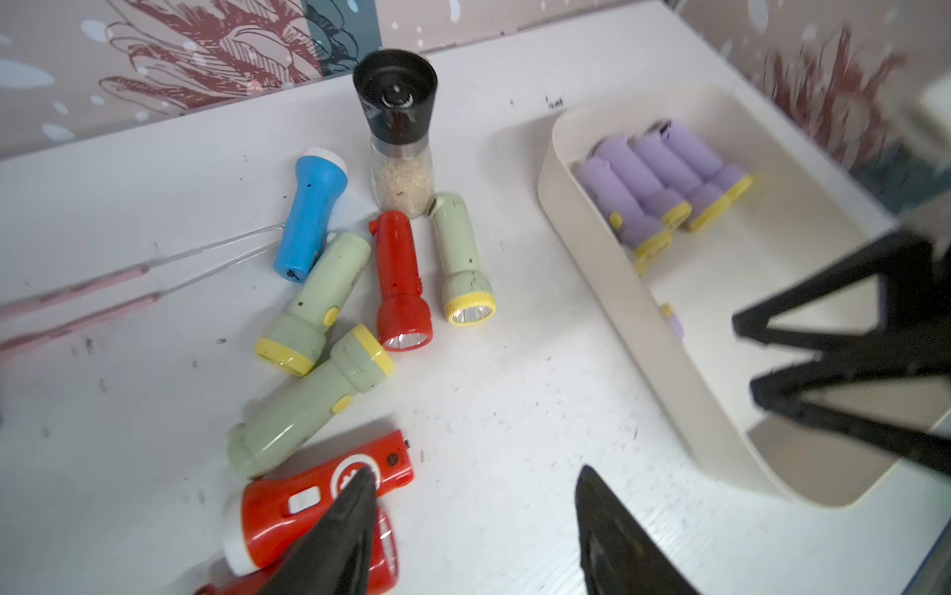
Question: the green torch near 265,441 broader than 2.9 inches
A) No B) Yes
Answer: A

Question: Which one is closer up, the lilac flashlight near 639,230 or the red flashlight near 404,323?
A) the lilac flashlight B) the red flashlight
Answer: B

